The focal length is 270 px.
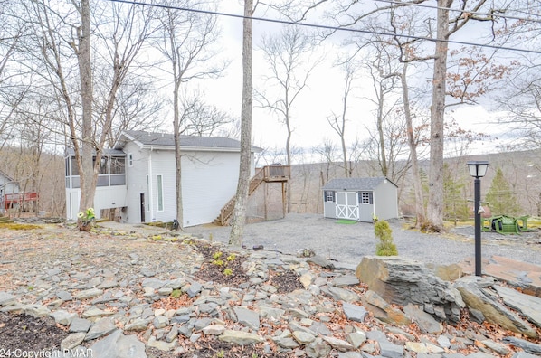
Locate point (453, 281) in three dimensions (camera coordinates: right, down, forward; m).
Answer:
(2.61, 1.46, 3.94)

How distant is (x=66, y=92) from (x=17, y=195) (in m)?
14.6

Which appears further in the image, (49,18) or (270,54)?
(270,54)

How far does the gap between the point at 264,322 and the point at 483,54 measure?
12.3 m

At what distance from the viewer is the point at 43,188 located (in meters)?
19.5

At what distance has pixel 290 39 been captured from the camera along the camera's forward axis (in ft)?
62.8

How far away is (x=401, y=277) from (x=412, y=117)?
503 inches

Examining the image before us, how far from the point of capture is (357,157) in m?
22.4

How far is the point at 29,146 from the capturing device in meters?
10.7

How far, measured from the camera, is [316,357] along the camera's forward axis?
2112 mm

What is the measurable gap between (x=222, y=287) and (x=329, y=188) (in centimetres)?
1387

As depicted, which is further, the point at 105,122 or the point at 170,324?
the point at 105,122

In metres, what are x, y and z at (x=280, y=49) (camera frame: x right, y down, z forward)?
(0.75, -9.37, 19.75)

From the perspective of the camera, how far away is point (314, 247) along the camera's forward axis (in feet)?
30.4

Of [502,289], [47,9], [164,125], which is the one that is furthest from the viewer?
[164,125]

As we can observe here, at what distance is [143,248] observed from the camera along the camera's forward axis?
5074mm

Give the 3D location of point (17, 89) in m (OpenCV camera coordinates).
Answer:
(-4.98, -1.76, 5.34)

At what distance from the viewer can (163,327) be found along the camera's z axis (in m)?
2.36

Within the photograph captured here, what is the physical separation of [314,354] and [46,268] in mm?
3780

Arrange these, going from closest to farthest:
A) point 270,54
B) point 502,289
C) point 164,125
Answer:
point 502,289 → point 164,125 → point 270,54

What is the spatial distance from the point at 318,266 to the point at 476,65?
10.7 meters

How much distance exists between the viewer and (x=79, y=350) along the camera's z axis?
2.00 m

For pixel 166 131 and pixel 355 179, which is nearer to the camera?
pixel 166 131
